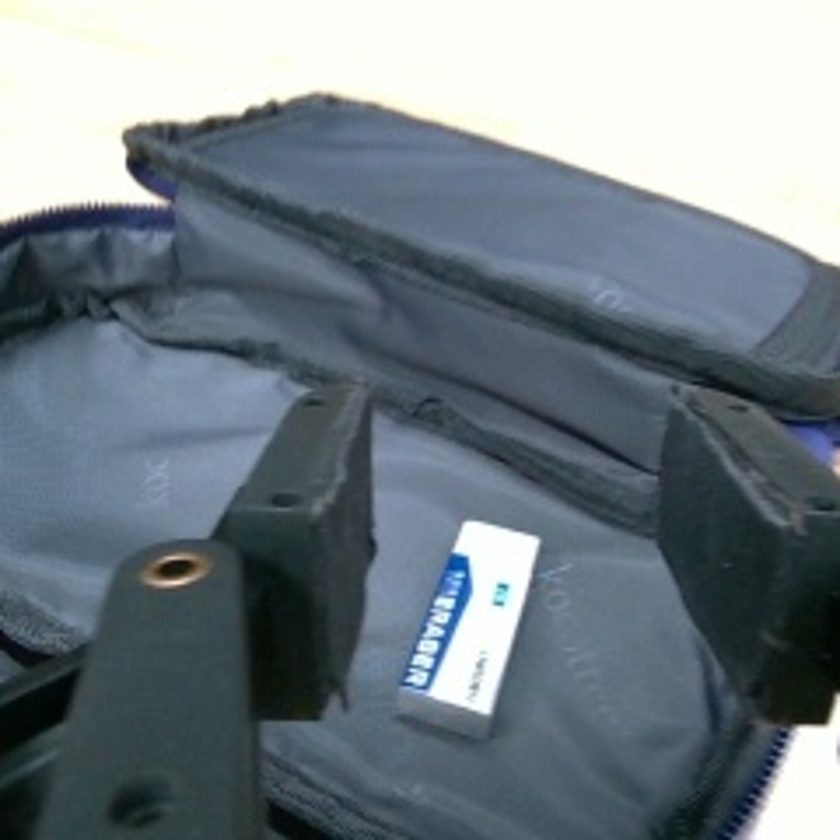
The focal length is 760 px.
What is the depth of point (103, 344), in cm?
21.8
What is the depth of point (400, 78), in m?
0.31
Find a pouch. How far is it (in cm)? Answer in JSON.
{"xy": [8, 428], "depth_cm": 19.4}
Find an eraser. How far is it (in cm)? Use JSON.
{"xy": [470, 621], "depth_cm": 15.8}
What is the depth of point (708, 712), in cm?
15.2
